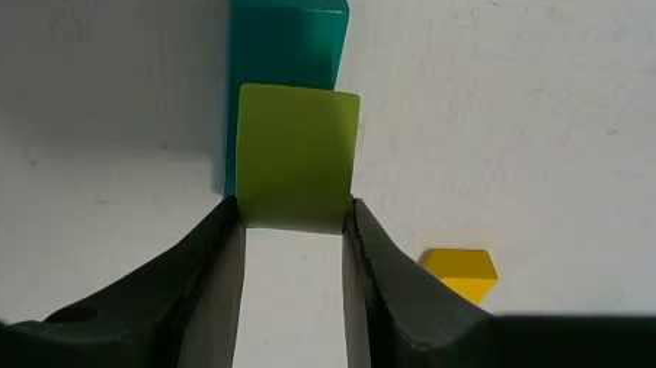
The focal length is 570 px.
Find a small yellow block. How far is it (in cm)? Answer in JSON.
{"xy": [466, 269], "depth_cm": 21.1}
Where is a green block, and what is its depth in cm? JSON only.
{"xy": [297, 134], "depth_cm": 11.9}
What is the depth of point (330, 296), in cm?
22.7
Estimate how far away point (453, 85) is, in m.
0.156
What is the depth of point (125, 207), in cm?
17.3
